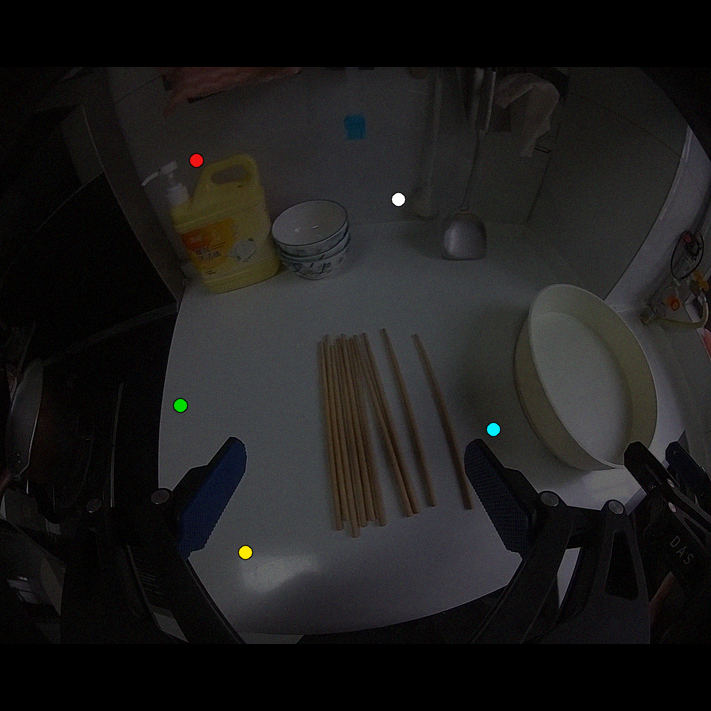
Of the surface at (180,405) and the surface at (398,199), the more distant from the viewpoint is the surface at (398,199).
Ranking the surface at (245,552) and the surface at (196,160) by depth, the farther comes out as the surface at (196,160).
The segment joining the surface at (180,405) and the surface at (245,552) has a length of 22 cm.
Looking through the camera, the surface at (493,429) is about 30 cm away.
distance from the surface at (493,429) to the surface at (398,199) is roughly 41 cm
